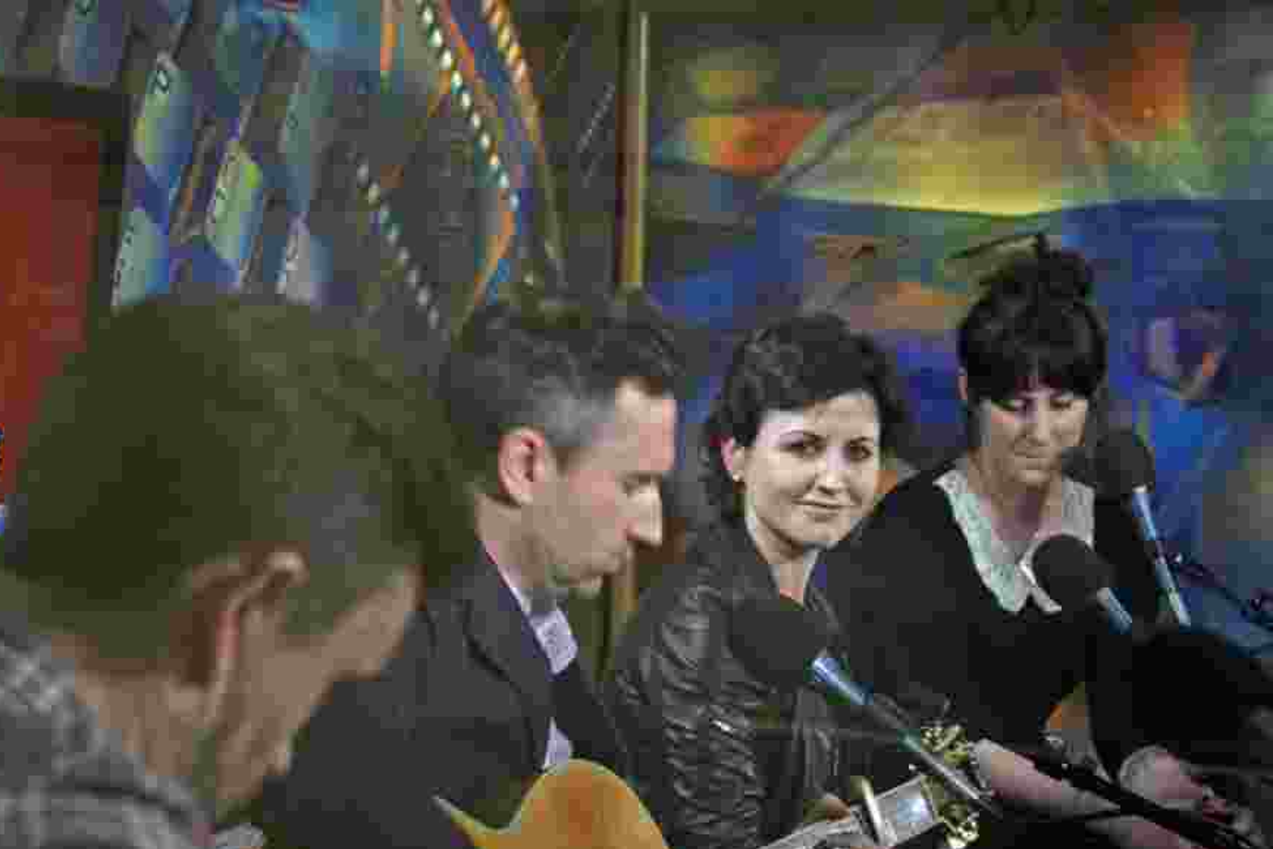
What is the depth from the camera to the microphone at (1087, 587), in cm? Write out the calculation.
Opposite edges: (1041, 541), (1129, 628)
Real size parallel to the image plane ≈ 20.9 cm
Apparent size = √((1129 − 1041)² + (628 − 541)²) = 124 px
Focal length ≈ 2160 px
Distance from the camera = focal length × real size / apparent size = 2160 × 20.9 / 124 = 364.1 cm
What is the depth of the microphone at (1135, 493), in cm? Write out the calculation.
Opposite edges: (1124, 424), (1170, 622)
Real size parallel to the image plane ≈ 34.0 cm
Apparent size = √((1170 − 1124)² + (622 − 424)²) = 203 px
Distance from the camera = focal length × real size / apparent size = 2160 × 34.0 / 203 = 361.8 cm
